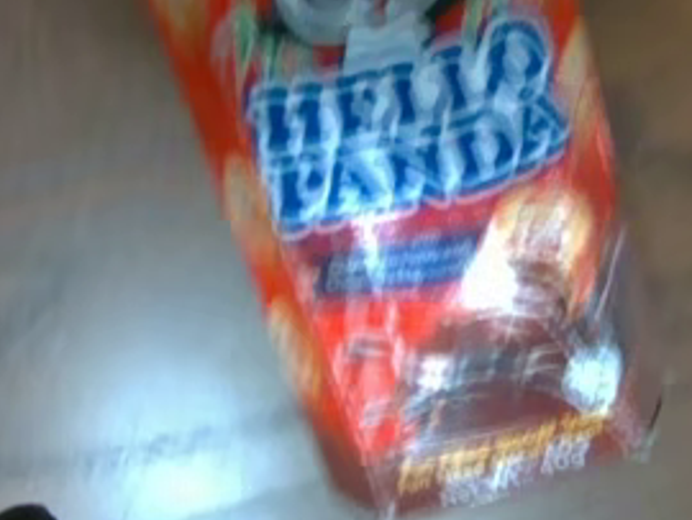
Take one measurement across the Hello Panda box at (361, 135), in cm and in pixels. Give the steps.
True size ≈ 7.4 cm
Endpoints: (215, 179), (593, 67)
Size in the image = √((593 − 215)² + (179 − 67)²) = 394 px
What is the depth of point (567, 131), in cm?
15.0
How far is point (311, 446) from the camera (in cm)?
20.4
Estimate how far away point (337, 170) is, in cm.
14.7
